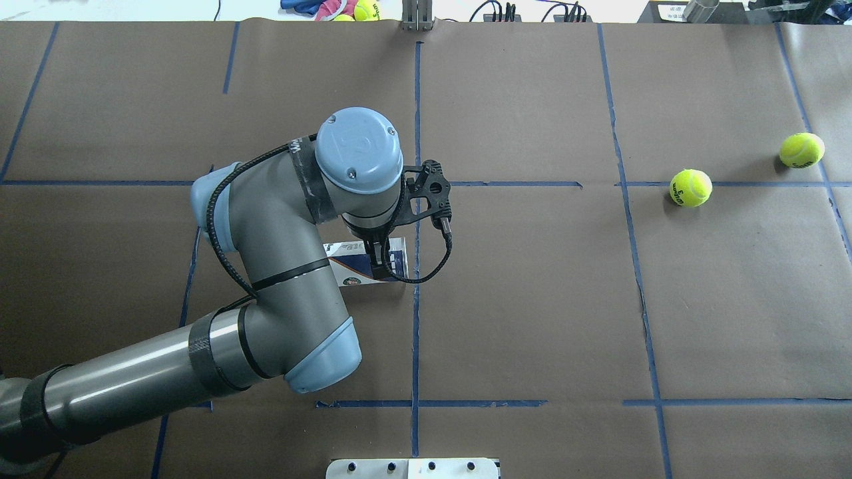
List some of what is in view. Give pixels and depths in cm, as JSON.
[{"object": "yellow tennis ball", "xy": [688, 187], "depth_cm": 83.3}, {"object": "yellow tennis ball", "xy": [803, 150], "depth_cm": 86.8}, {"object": "blue and pink cloth", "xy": [325, 10], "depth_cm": 116.4}, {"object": "small metal cup", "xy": [695, 11], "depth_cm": 107.7}, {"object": "aluminium frame post", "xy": [417, 14], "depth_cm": 99.2}]
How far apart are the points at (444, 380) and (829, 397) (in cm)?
63.4
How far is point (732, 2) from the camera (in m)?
1.13
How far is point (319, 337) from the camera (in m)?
0.42
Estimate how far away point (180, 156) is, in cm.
91.6
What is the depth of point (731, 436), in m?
0.74
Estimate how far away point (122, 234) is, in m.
0.85
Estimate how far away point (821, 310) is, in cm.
82.1
